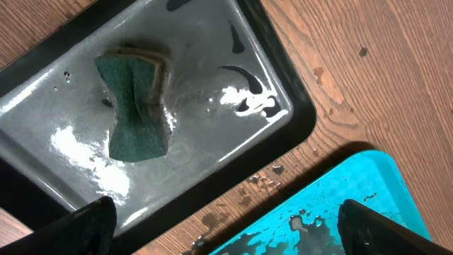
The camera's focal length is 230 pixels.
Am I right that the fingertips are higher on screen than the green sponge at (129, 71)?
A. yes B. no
B
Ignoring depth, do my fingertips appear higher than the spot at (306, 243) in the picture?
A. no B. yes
B
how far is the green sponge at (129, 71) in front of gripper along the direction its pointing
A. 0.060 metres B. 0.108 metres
B
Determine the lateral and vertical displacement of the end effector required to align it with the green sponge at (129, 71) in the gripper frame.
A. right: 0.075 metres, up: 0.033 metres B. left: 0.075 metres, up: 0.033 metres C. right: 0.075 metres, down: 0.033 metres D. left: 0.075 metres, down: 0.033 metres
B
